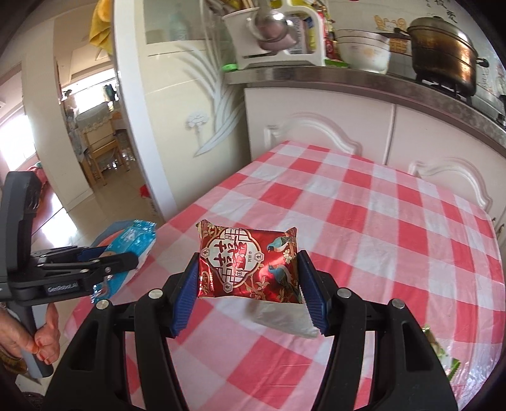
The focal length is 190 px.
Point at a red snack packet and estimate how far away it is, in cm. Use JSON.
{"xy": [241, 261], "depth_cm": 11.0}
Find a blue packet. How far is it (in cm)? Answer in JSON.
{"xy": [138, 239], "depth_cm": 18.0}
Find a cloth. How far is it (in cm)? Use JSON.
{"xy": [389, 233], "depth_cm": 21.6}
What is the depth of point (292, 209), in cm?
27.9
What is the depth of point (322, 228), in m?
0.244
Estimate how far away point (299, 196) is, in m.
0.301
